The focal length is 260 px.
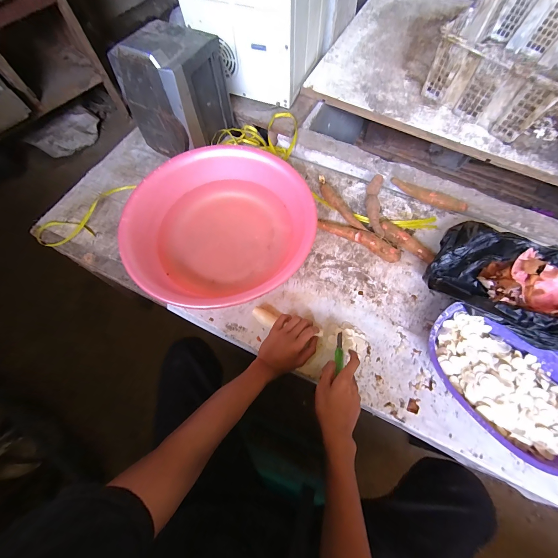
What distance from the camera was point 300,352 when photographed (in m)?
0.53

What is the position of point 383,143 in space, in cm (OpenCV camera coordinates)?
(60.2, -77.6, 151.1)

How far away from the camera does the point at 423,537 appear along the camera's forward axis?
0.44 meters

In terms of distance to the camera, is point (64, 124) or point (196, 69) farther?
point (64, 124)

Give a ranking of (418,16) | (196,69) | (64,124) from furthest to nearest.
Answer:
(64,124), (418,16), (196,69)

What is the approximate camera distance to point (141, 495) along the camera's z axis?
0.792 ft

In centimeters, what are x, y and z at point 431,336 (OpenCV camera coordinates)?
(29.0, 11.0, 50.2)

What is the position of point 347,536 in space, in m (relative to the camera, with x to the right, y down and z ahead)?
(0.086, 0.325, 0.332)

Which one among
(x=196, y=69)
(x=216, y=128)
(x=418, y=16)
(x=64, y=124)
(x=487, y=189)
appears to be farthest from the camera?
(x=64, y=124)

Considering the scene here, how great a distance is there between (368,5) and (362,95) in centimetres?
54.0

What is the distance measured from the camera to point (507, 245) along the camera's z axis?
0.50 metres

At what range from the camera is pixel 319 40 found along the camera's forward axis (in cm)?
83.7

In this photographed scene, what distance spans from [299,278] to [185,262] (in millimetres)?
277

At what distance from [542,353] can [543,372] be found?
40 mm

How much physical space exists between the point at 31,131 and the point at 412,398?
228.4 cm

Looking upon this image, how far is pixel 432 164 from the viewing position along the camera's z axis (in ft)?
4.87

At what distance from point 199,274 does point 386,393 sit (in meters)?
0.48

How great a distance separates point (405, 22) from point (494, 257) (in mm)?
1027

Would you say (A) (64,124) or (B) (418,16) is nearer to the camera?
(B) (418,16)

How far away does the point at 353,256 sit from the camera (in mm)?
654

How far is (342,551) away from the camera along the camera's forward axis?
325 mm

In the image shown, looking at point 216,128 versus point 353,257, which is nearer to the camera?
point 353,257

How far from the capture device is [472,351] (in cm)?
51.3
